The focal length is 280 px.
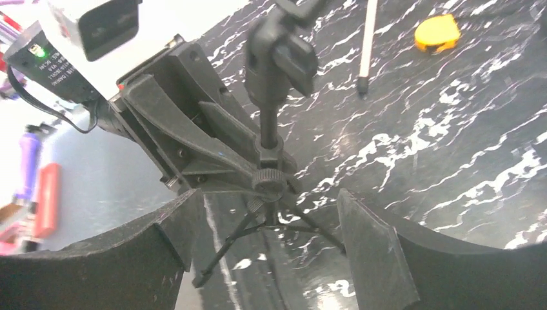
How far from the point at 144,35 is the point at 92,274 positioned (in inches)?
7.15

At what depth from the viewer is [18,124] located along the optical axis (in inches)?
37.43

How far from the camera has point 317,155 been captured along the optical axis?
1.475ft

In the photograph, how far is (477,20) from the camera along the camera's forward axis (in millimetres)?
441

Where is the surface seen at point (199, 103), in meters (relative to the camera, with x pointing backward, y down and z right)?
(-0.214, -0.042, -0.057)

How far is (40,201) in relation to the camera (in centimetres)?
69.1

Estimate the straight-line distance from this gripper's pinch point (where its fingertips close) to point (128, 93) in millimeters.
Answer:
107

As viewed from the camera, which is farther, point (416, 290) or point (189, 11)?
point (189, 11)

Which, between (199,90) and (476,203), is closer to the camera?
(199,90)

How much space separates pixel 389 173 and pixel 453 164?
3.11 inches

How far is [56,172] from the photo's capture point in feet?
2.441

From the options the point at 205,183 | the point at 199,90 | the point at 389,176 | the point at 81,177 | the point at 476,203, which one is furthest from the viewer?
the point at 81,177

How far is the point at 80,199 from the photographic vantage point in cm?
66.0

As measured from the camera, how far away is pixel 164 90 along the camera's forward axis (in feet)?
0.659

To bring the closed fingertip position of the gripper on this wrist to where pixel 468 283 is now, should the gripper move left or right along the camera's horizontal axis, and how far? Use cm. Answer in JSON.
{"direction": "right", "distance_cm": 3.9}

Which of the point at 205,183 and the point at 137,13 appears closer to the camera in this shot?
the point at 137,13

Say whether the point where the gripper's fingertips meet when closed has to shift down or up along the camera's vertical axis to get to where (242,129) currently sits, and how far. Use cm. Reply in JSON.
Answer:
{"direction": "up", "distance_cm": 4.0}

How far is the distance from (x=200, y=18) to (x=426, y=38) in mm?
605

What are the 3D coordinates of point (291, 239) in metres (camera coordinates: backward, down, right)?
(-0.405, 0.118, 0.025)

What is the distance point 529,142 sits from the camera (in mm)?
337

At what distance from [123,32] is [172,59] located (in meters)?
0.033

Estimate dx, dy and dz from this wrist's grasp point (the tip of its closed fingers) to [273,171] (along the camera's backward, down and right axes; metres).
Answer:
(-0.026, -0.011, 0.002)

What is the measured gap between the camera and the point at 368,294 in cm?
10.2

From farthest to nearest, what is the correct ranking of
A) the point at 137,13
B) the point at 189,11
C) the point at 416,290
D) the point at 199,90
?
1. the point at 189,11
2. the point at 199,90
3. the point at 137,13
4. the point at 416,290

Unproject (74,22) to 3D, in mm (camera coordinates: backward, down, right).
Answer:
(-143, -70, -104)

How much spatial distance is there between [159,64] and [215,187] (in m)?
0.101

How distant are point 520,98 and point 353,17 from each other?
12.79 inches
